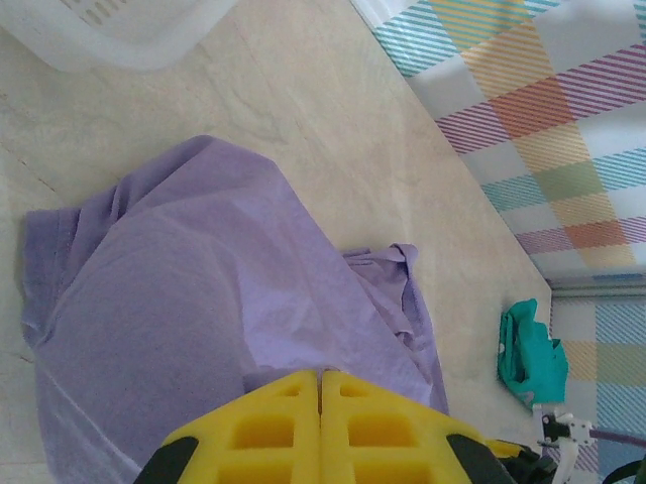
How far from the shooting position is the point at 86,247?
0.233m

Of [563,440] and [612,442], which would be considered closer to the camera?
[563,440]

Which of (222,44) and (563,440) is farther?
(563,440)

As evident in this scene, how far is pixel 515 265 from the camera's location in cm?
77.1

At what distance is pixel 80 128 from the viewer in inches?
10.17

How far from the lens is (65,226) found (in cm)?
23.2

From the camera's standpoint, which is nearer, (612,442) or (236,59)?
(236,59)

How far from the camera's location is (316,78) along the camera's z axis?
0.428 meters

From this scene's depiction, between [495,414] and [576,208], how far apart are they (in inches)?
15.34

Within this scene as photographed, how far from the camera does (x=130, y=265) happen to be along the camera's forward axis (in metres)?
0.180

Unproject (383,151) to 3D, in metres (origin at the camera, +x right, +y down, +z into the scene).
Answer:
(0.083, -0.116, 0.500)

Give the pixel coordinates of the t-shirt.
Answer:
[202, 303]

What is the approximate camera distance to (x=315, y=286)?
0.341 metres

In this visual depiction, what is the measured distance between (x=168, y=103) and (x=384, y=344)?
0.281 metres

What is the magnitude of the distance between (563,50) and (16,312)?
0.595 metres

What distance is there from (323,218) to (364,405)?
342 mm

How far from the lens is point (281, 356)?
0.290 m

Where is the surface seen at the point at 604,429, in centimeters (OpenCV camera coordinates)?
(56.9, 36.9, 77.8)
